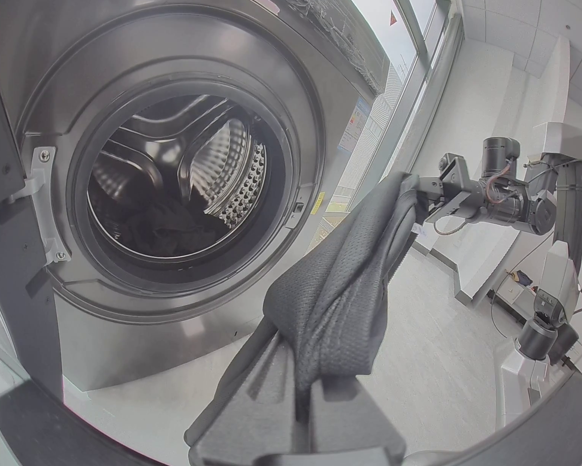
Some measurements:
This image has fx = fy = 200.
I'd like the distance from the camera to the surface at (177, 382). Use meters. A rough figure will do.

0.39 m

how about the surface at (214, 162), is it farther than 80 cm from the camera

nope

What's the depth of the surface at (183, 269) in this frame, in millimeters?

343 mm

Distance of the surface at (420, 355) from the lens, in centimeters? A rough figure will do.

73 cm

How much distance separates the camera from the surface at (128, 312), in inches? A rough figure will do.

10 in

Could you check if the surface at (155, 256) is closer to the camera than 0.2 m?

nope

